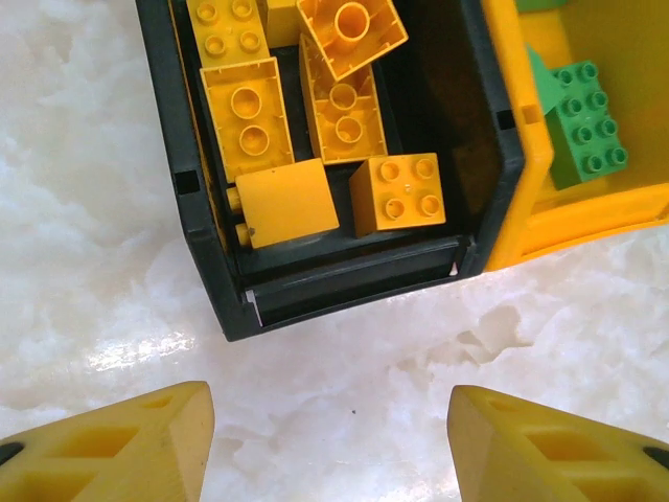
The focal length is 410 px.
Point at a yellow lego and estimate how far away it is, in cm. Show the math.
Pixel: (245, 96)
Edge pixels: (214, 126), (285, 113)
Size in the image = sqrt((285 - 214)**2 + (126 - 113)**2) = 72 px
Actual size ~ 3.3 cm
Distance from the camera = focal length * actual size / size in the image = 410 * 3.3 / 72 = 18.8 cm
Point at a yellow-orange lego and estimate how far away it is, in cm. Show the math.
Pixel: (395, 190)
Edge pixels: (390, 156), (401, 228)
Size in the image = sqrt((401 - 390)**2 + (228 - 156)**2) = 73 px
Actual size ~ 3.1 cm
Distance from the camera = focal length * actual size / size in the image = 410 * 3.1 / 73 = 17.4 cm
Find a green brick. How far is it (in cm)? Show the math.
Pixel: (591, 152)
Edge pixels: (557, 69), (594, 178)
Size in the image = sqrt((594 - 557)**2 + (178 - 69)**2) = 115 px
Actual size ~ 6.1 cm
Distance from the camera = focal length * actual size / size in the image = 410 * 6.1 / 115 = 21.7 cm
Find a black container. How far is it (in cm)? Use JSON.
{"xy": [442, 91], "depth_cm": 17.2}
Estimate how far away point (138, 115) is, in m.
0.200
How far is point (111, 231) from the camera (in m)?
0.194
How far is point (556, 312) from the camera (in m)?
0.234
